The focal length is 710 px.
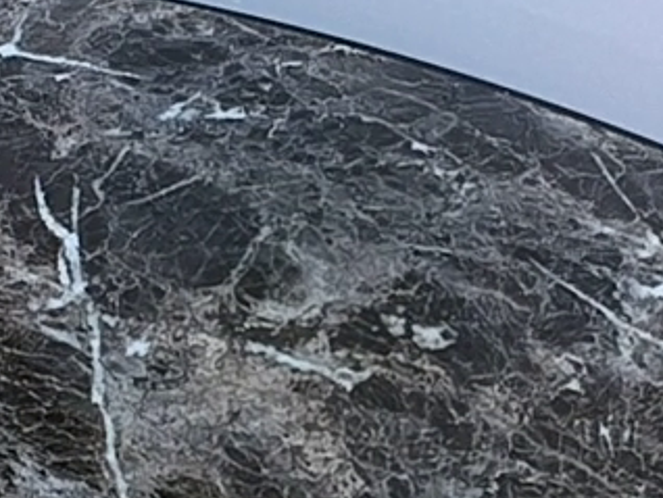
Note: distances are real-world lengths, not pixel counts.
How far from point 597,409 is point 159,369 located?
0.161 meters

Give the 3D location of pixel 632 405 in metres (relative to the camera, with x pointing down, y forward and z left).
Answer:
(0.057, 0.248, -0.114)

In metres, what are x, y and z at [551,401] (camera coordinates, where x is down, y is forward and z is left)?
(0.055, 0.248, -0.080)

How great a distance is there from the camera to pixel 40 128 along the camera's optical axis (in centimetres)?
34.2

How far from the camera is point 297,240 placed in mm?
295

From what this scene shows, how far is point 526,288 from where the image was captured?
0.283 m

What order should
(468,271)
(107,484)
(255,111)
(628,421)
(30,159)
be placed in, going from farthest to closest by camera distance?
(255,111) > (30,159) > (468,271) > (628,421) > (107,484)

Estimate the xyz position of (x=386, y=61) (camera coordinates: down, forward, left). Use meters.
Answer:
(-0.105, 0.390, -0.031)

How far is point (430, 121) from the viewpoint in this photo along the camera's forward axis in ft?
1.163

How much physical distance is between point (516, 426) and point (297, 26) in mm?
300

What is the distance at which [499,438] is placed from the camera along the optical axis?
0.237 meters

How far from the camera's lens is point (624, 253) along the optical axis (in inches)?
11.83

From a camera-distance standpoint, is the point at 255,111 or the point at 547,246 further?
the point at 255,111

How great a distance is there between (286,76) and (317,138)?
5.6 cm

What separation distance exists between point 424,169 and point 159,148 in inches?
4.92

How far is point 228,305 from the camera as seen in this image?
0.890 feet

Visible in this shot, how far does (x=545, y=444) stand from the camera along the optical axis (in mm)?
236

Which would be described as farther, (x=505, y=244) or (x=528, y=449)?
(x=505, y=244)

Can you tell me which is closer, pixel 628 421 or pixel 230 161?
pixel 628 421

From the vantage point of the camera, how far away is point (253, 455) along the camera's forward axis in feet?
0.753

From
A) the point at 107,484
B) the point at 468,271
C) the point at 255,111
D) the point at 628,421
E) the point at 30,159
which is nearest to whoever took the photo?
the point at 107,484

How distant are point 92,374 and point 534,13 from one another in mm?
291

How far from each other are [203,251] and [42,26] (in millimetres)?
229
